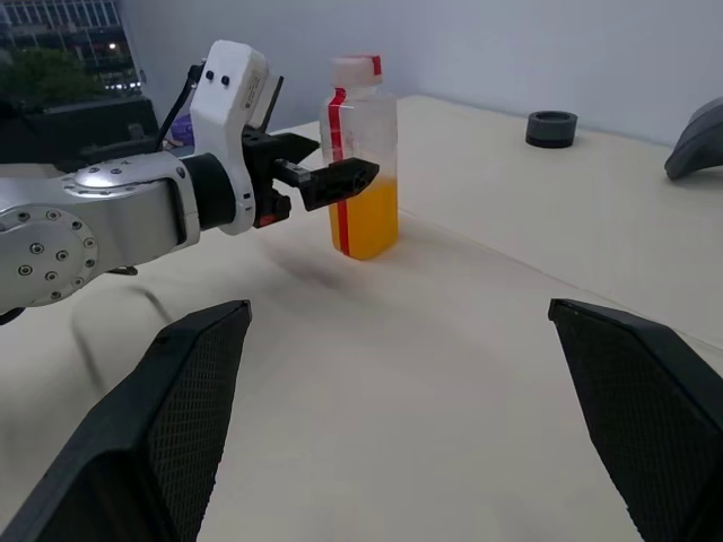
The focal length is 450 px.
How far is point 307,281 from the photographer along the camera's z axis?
0.37m

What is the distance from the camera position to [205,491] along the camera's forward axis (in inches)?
2.87

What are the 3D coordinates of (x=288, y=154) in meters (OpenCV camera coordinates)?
(-0.048, -0.085, 0.320)

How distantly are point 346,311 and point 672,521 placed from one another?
10.69 inches

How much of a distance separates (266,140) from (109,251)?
121 mm

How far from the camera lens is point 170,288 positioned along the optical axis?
0.37 metres

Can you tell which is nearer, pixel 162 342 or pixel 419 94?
pixel 162 342

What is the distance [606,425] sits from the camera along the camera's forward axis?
8.1 cm

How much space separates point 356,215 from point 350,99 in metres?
0.09

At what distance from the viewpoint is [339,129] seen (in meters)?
0.33

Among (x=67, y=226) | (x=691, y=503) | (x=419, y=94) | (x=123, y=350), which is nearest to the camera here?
(x=691, y=503)

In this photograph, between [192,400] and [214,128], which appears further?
[214,128]

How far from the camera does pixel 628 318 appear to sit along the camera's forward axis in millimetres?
81

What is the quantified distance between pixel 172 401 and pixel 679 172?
1.846 ft

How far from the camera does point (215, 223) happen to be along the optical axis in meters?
0.30

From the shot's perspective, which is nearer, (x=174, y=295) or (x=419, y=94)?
(x=174, y=295)

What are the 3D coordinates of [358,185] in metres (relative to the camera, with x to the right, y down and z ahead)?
(0.003, -0.063, 0.323)

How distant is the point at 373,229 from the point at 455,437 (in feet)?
0.64

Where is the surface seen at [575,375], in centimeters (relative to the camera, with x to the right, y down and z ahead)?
(4.6, 2.2, 9.3)

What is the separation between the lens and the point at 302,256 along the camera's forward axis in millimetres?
400

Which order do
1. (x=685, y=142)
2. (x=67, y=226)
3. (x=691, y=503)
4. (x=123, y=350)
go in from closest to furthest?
(x=691, y=503) → (x=67, y=226) → (x=123, y=350) → (x=685, y=142)

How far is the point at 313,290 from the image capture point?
35.5 centimetres

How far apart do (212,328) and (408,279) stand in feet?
0.95
